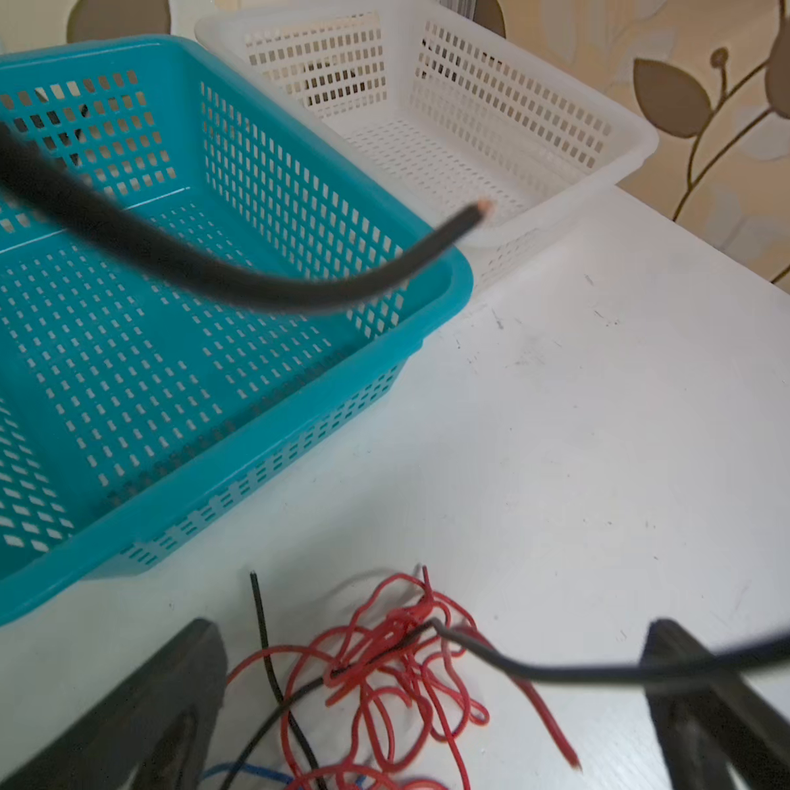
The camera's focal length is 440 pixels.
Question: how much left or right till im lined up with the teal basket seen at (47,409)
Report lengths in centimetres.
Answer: Left: 24.5 centimetres.

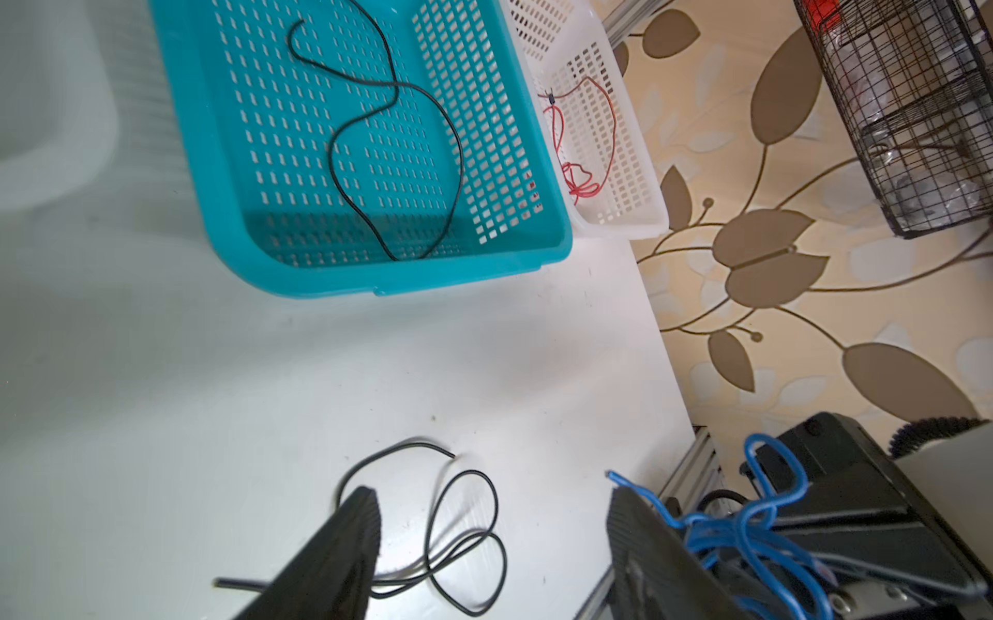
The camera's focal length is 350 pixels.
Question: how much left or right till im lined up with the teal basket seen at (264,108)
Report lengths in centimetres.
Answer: Left: 17.6 centimetres.

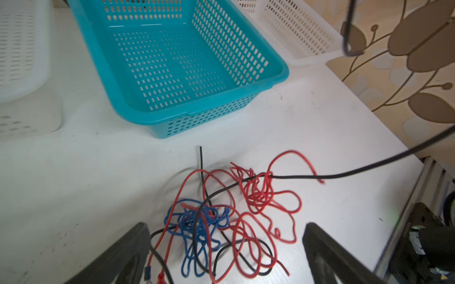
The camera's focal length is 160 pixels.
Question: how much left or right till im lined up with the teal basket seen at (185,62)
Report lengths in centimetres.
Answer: Left: 9.2 centimetres.

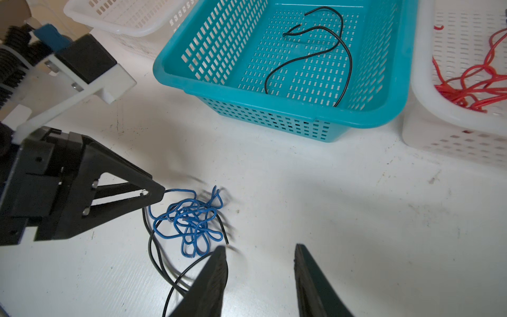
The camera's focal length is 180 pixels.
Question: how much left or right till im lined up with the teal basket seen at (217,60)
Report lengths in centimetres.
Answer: Left: 6.7 centimetres.

